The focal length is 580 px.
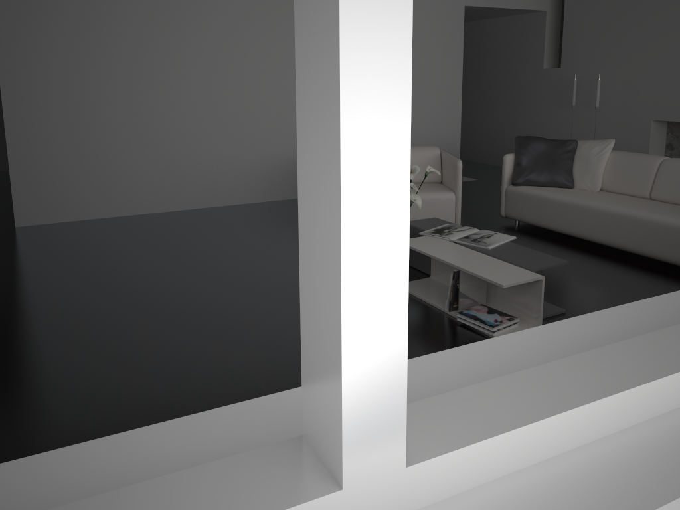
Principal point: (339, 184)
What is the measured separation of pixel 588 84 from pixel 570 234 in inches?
133

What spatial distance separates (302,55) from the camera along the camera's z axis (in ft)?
2.04

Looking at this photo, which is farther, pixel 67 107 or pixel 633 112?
pixel 633 112

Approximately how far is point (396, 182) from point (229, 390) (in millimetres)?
2280

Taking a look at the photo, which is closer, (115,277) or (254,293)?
(254,293)

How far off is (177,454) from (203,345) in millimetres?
2365

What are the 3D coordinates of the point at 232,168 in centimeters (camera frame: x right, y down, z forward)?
(-118, -18, 639)

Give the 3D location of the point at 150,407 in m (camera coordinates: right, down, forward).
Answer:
(-0.80, 0.94, 2.47)

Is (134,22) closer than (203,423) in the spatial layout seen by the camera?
No

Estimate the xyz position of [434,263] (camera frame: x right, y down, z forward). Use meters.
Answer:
(0.64, 0.53, 3.97)

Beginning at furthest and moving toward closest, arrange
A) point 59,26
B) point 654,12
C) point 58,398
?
1. point 654,12
2. point 59,26
3. point 58,398

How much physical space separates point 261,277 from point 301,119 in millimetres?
3548

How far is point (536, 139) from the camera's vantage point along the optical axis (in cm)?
543

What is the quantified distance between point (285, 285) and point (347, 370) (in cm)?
337

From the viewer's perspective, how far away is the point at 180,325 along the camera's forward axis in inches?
130

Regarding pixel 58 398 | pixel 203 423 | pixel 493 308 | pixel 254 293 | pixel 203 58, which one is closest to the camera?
pixel 203 423

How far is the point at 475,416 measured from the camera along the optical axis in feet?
2.49

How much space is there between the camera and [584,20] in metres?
7.47

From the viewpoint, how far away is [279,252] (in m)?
4.69

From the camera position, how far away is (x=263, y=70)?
6.37 metres

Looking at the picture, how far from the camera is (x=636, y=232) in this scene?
4.33 meters

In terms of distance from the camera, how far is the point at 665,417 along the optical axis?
859mm

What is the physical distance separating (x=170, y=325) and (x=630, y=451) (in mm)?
2884
